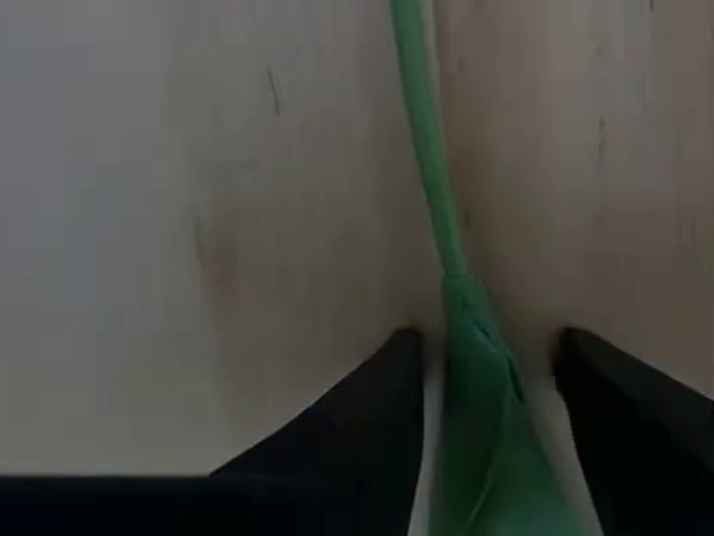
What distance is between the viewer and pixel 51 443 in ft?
0.380

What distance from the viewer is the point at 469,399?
0.095 meters

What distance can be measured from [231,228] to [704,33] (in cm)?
8.0

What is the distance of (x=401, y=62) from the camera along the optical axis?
8.8 centimetres

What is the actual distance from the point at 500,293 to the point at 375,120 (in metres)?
0.034

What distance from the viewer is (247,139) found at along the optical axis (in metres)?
0.096

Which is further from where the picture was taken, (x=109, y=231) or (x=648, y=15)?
(x=109, y=231)

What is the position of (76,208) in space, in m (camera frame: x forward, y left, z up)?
(0.103, 0.045, 0.010)

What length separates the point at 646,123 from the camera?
0.085 meters

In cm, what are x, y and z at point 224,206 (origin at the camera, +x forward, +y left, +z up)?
(9.9, 2.1, 1.0)

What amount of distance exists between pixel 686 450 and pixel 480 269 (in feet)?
0.138

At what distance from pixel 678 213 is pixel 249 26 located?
2.90 inches

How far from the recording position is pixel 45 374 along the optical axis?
0.367ft

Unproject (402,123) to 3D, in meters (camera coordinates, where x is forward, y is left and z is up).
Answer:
(0.091, -0.007, 0.023)

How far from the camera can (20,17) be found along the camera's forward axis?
0.096 meters

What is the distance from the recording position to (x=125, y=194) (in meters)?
0.101

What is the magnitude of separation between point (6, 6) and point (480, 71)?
2.84 inches

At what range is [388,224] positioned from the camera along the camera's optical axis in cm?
9.4

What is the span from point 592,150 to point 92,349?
9.1cm
